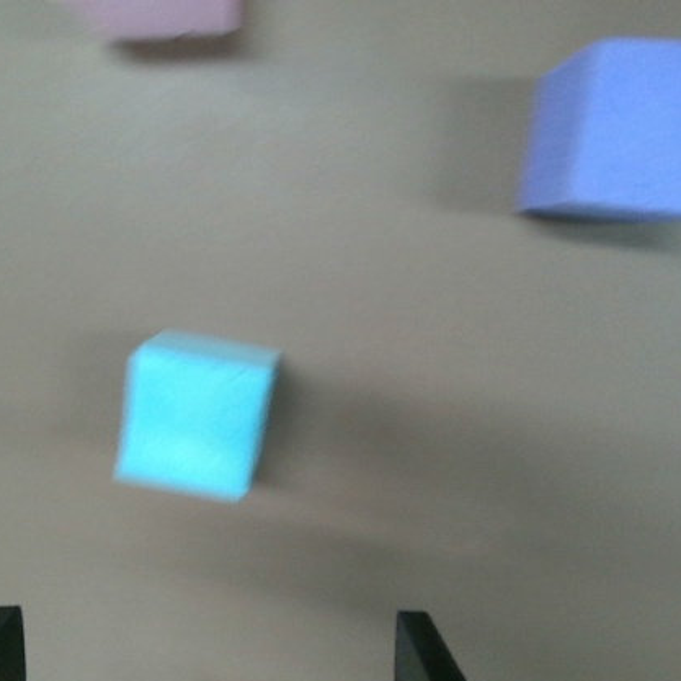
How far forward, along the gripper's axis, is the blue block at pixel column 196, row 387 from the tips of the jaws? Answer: 12.7 cm
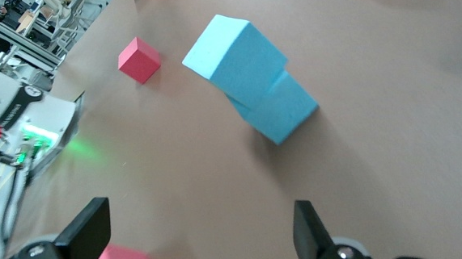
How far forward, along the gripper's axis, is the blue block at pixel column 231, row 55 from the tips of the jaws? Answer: 10.9 cm
